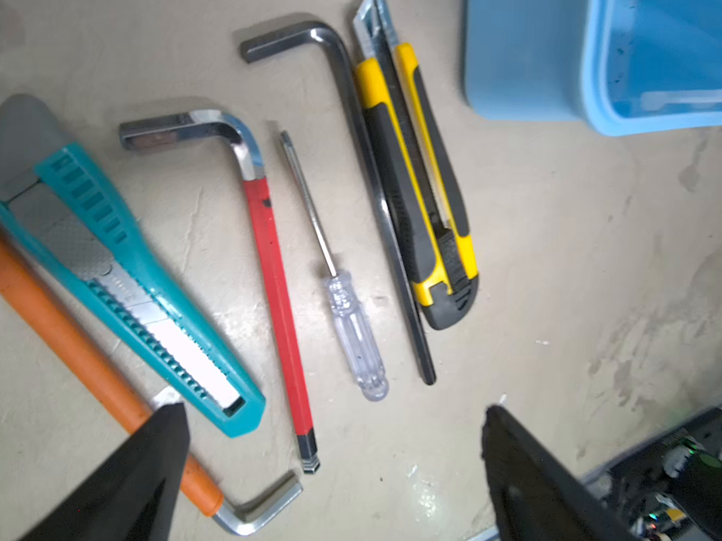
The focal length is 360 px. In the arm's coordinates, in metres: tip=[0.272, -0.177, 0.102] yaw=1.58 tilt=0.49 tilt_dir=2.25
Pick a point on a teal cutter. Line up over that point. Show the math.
Teal cutter: pixel (120, 265)
Spot straight below the gripper: (255, 302)
Gap right in the picture ≈ -0.054 m
Gap up in the picture ≈ 0.026 m
Picture right, in the arm's axes = (cos(yaw), sin(yaw)) = (cos(1.58), sin(1.58)) = (-0.009, 1.000)
Picture up, in the arm's axes = (-sin(yaw), cos(yaw)) = (-1.000, -0.009)
Move = gap right × picture right + gap up × picture up = -0.054 × (-0.009, 1.000) + 0.026 × (-1.000, -0.009) = (-0.026, -0.054) m
Goal = tip + move = (0.272, -0.177) + (-0.026, -0.054) = (0.246, -0.231) m
Length of the move = √((-0.026)² + (-0.054)²) = 0.060 m
Lined up before the move (within 0.02 m)? 0.060 ≥ 0.02, so no
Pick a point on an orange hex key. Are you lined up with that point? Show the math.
Orange hex key: pixel (58, 322)
Spot straight below the gripper: (255, 302)
Gap right in the picture ≈ -0.076 m
Gap up in the picture ≈ 0.008 m (as if seen from straight overhead; perspective puts the point's pixel below the landing spot)
Picture right, in the arm's axes = (cos(yaw), sin(yaw)) = (cos(1.58), sin(1.58)) = (-0.009, 1.000)
Picture up, in the arm's axes = (-sin(yaw), cos(yaw)) = (-1.000, -0.009)
Move = gap right × picture right + gap up × picture up = -0.076 × (-0.009, 1.000) + 0.008 × (-1.000, -0.009) = (-0.007, -0.076) m
Goal = tip + move = (0.272, -0.177) + (-0.007, -0.076) = (0.265, -0.253) m
Length of the move = √((-0.007)² + (-0.076)²) = 0.076 m
Lined up (within 0.02 m)? 0.076 ≥ 0.02, so no
